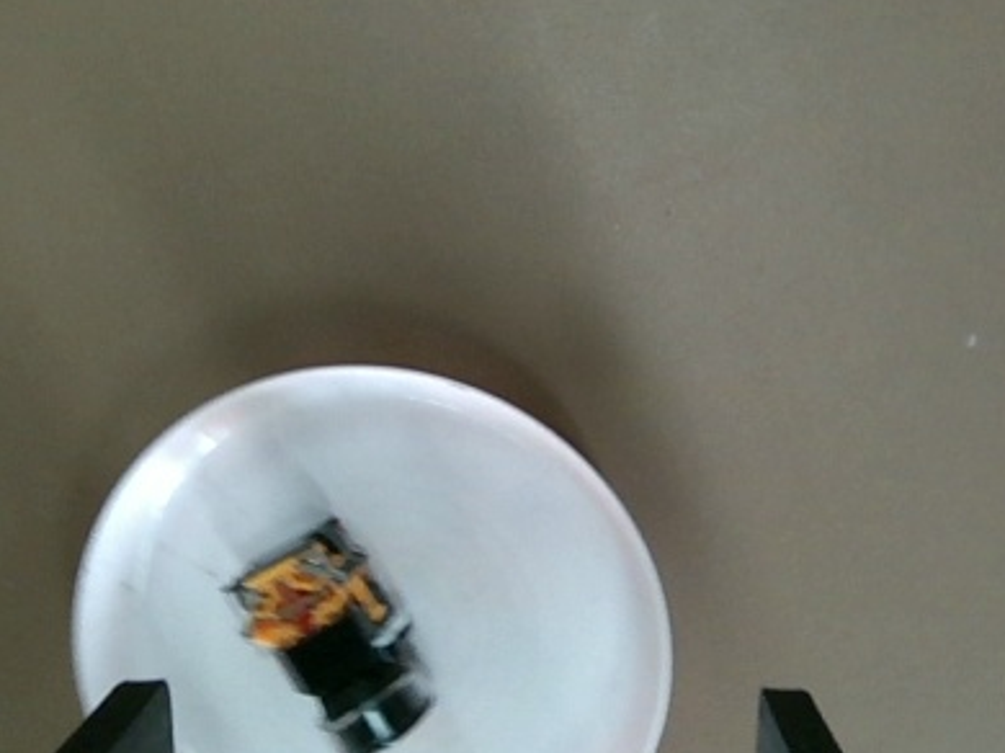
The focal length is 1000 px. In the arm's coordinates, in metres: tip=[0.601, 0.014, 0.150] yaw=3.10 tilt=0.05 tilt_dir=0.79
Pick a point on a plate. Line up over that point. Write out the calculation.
Plate: pixel (560, 578)
Going straight down, the gripper lands at: (514, 477)
Gap right in the image ≈ 0.013 m
Gap up in the image ≈ -0.032 m
Image right, in the arm's axes = (cos(yaw), sin(yaw)) = (cos(3.10), sin(3.10)) = (-0.999, 0.042)
Image up, in the arm's axes = (-sin(yaw), cos(yaw)) = (-0.042, -0.999)
Move = gap right × image right + gap up × image up = 0.013 × (-0.999, 0.042) + (-0.032) × (-0.042, -0.999) = (-0.012, 0.033) m
Goal = tip + move = (0.601, 0.014) + (-0.012, 0.033) = (0.589, 0.047) m
Distance to move = √((-0.012)² + 0.033²) = 0.035 m
Already lined up (within 0.02 m)? 0.035 ≥ 0.02, so no
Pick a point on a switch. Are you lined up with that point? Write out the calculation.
Switch: pixel (325, 627)
Going straight down, the gripper lands at: (514, 477)
Gap right in the image ≈ -0.054 m
Gap up in the image ≈ -0.039 m
Image right, in the arm's axes = (cos(yaw), sin(yaw)) = (cos(3.10), sin(3.10)) = (-0.999, 0.042)
Image up, in the arm's axes = (-sin(yaw), cos(yaw)) = (-0.042, -0.999)
Move = gap right × image right + gap up × image up = -0.054 × (-0.999, 0.042) + (-0.039) × (-0.042, -0.999) = (0.056, 0.037) m
Goal = tip + move = (0.601, 0.014) + (0.056, 0.037) = (0.657, 0.051) m
Distance to move = √(0.056² + 0.037²) = 0.067 m
Lined up (within 0.02 m)? 0.067 ≥ 0.02, so no
